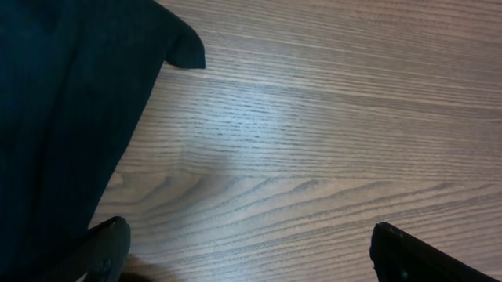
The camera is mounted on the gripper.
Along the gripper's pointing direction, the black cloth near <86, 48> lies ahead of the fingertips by 13.3 centimeters.
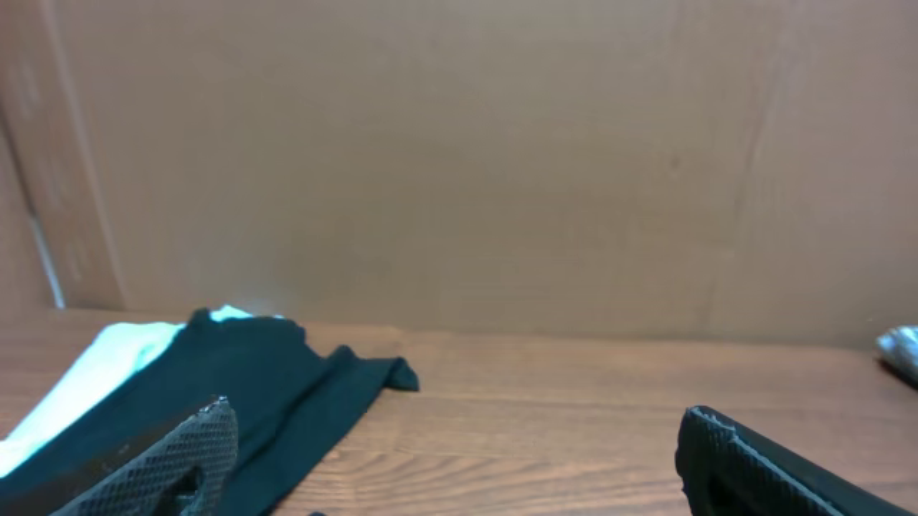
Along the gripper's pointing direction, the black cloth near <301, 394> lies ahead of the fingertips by 27.2 centimeters.
